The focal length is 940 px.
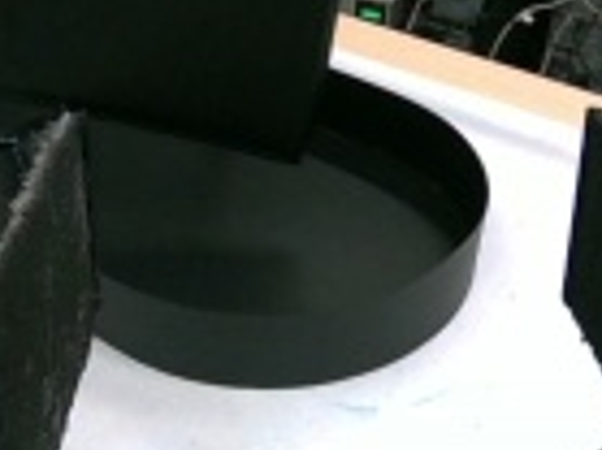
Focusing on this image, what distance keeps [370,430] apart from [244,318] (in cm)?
4.9

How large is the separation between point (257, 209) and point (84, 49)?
0.089m

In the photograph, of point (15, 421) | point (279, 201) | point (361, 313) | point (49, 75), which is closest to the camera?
point (15, 421)

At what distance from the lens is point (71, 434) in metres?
0.268

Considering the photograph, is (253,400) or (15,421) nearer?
(15,421)

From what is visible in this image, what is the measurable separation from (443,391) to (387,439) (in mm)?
27

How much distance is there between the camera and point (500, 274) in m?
0.334

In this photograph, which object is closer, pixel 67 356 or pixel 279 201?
pixel 67 356

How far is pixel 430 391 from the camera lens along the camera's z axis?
287 mm

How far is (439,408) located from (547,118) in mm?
193

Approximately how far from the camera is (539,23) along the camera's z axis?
171.0cm

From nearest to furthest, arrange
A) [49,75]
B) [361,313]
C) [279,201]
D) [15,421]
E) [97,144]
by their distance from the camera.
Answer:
[15,421] < [361,313] < [49,75] < [279,201] < [97,144]

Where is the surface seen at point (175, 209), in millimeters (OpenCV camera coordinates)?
(-49, -6, 360)

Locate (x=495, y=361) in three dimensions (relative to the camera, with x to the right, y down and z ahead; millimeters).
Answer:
(61, 43, 298)

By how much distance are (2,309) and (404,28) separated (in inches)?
66.80

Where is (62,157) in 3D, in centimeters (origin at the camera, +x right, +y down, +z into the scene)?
(-2.6, -0.7, 10.0)

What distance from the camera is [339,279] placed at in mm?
327

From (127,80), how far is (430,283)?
12.5cm

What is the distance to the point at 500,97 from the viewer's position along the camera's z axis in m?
0.462

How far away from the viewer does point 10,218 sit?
85mm

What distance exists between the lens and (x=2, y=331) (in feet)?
0.259

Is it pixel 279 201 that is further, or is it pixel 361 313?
pixel 279 201

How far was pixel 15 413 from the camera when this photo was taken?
0.082m
